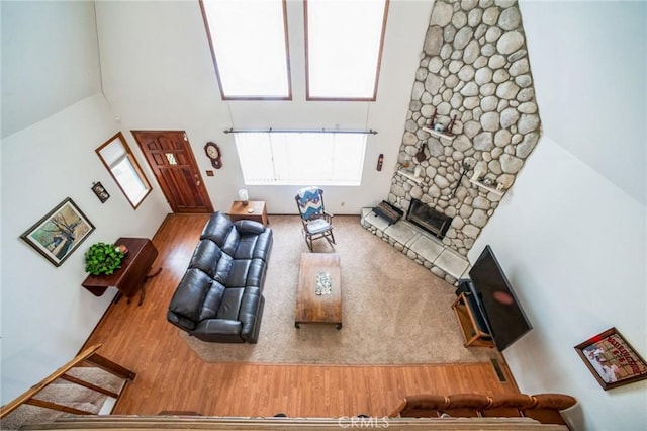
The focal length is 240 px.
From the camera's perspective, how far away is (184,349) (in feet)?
12.1

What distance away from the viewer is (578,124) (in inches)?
90.0

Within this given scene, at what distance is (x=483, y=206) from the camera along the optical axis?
12.8ft

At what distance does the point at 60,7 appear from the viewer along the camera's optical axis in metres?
2.84

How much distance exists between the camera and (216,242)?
428 centimetres

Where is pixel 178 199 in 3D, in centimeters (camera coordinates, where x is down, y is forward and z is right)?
(-37, 570, -346)

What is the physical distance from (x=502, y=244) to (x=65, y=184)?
6.60 metres

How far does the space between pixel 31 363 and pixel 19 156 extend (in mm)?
2588

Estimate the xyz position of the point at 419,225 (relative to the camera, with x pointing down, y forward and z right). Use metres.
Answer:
(0.21, 5.12, 2.05)

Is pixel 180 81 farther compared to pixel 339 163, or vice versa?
pixel 339 163

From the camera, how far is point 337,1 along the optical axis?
3.27 m

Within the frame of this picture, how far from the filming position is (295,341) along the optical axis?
3.74 meters

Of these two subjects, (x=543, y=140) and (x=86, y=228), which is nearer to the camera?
(x=543, y=140)

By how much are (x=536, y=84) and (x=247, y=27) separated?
12.6 ft

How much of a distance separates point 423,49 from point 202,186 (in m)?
4.94

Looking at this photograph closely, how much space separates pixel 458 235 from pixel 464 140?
175 centimetres

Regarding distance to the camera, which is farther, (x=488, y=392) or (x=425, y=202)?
(x=425, y=202)

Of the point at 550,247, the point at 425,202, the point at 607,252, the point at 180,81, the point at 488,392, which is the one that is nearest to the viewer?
the point at 607,252

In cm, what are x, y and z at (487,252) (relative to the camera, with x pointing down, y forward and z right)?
(52, 335, 231)

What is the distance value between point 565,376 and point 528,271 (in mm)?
1139

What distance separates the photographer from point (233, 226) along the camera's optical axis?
15.5 ft

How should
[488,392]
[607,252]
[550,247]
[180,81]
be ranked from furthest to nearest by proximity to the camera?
[180,81] > [488,392] > [550,247] > [607,252]

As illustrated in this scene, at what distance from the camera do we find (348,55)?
12.1ft
